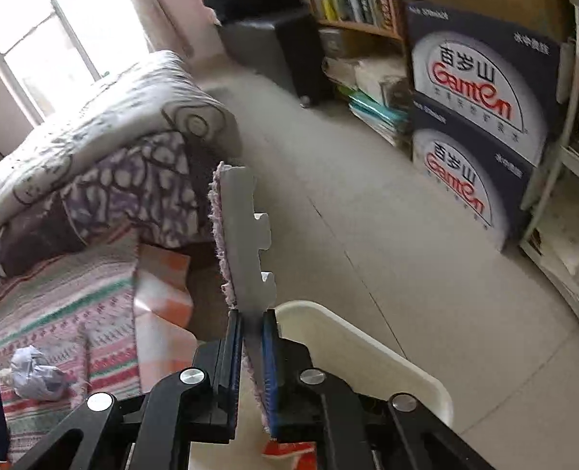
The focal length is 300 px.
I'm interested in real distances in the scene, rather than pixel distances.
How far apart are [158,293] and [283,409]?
0.384 meters

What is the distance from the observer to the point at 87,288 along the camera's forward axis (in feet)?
1.339

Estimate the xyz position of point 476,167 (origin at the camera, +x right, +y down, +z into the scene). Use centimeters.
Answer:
(40.7, -14.6, 54.1)

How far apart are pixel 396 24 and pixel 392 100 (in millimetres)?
229

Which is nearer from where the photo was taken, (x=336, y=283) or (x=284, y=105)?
(x=336, y=283)

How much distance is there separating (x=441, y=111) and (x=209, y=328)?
2.332 ft

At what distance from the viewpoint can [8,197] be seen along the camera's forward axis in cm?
48.6

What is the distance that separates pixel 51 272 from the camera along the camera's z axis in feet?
1.506

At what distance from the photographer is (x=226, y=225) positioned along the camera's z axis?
0.111 metres

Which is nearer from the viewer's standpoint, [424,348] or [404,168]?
[424,348]

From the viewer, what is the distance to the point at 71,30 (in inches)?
57.96

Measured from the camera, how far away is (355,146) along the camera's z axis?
92.5cm

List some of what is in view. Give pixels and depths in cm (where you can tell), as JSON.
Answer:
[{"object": "bed", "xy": [60, 308], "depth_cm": 38.7}, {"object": "white bin", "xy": [369, 356], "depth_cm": 28.6}, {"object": "stacked cartons", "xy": [479, 91], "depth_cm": 43.4}, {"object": "crumpled paper", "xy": [34, 373], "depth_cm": 25.4}, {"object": "window", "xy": [32, 14]}]

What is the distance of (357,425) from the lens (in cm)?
6.2

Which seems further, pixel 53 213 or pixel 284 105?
pixel 284 105

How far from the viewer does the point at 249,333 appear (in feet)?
0.391

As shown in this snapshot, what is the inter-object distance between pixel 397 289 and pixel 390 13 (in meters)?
0.647

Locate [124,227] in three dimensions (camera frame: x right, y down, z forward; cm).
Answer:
(-31.5, -1.6, 50.8)
